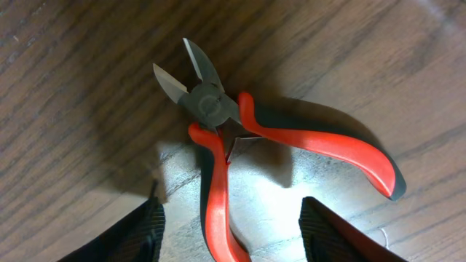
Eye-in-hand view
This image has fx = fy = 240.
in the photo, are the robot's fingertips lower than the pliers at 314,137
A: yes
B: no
A
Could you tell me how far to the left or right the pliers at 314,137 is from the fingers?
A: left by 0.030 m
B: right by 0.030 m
B
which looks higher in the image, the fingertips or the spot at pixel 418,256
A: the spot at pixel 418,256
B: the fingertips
B
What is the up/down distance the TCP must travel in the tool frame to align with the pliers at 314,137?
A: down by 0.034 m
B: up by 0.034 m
B
